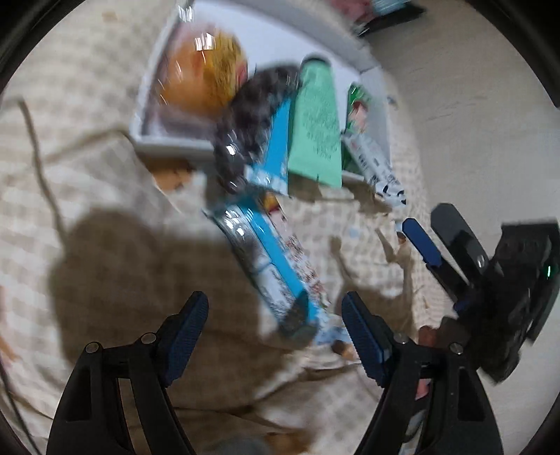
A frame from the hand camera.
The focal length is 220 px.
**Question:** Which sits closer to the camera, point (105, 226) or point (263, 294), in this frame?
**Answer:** Point (105, 226)

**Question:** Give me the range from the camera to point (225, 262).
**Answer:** Around 0.145 metres

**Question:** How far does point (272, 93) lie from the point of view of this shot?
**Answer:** Around 0.120 metres

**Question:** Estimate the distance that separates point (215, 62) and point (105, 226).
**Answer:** Around 0.103 metres

